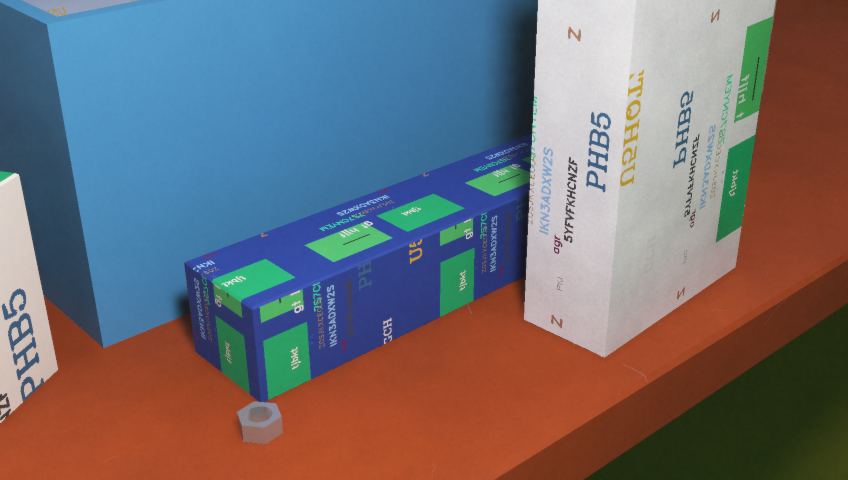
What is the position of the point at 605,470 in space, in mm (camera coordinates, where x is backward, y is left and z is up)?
(-1299, -224, -284)

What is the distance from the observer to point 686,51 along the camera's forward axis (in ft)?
1.138

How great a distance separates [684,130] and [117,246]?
202 millimetres

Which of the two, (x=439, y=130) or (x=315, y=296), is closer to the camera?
(x=315, y=296)

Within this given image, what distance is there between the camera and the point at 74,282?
15.15 inches

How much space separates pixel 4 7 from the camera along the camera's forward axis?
350 mm

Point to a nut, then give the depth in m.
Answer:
(259, 422), 0.333 m

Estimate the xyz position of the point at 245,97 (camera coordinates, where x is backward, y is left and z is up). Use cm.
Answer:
(-38.8, 6.6, 5.2)

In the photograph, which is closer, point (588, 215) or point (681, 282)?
point (588, 215)

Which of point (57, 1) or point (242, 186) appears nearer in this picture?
point (242, 186)

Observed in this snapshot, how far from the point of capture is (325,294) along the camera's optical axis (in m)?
0.355

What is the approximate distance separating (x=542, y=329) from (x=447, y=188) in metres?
0.067

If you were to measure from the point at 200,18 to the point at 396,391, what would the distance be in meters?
0.145

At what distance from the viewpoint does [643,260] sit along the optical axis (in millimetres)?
372

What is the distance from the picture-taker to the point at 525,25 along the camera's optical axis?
477mm

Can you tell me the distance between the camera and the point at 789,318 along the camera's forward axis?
0.425 m

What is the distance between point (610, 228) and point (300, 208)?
0.133 metres

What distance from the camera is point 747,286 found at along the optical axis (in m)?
0.420
